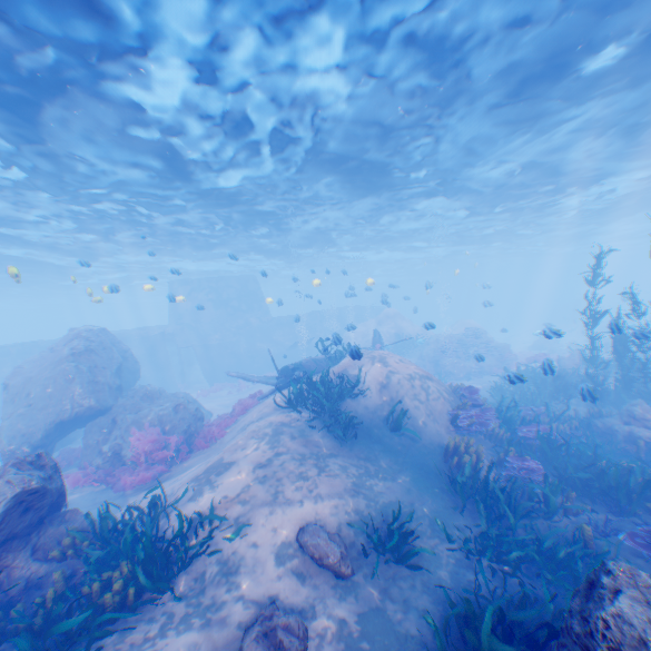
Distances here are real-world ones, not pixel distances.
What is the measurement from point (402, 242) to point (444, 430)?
29.2 m

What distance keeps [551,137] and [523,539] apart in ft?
57.5

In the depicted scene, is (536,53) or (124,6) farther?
(536,53)

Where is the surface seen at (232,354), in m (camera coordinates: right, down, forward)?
(-9.15, 2.86, 34.40)

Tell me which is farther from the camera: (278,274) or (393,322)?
(278,274)

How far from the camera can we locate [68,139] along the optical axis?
13319 mm

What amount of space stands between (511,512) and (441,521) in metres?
2.24

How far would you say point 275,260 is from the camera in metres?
41.9

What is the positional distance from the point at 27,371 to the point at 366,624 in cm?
1857

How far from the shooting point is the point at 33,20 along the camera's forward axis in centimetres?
841

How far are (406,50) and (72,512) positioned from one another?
15.0 metres

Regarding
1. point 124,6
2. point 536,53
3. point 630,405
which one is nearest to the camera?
point 124,6

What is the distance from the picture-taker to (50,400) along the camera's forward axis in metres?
14.0

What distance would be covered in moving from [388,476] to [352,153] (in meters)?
14.0

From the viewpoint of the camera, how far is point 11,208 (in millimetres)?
19199

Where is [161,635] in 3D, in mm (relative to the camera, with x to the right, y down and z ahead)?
(-2583, 4901, 5384)

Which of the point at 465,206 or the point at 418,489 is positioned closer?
the point at 418,489

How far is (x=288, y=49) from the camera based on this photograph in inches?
399

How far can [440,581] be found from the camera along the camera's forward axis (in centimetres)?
654

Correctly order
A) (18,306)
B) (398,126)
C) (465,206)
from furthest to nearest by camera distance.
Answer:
(18,306) > (465,206) > (398,126)

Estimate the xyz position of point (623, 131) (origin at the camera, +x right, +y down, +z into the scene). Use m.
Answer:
(13.84, -8.97, 17.27)

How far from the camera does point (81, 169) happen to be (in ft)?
51.5

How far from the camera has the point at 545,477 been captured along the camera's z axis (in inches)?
346
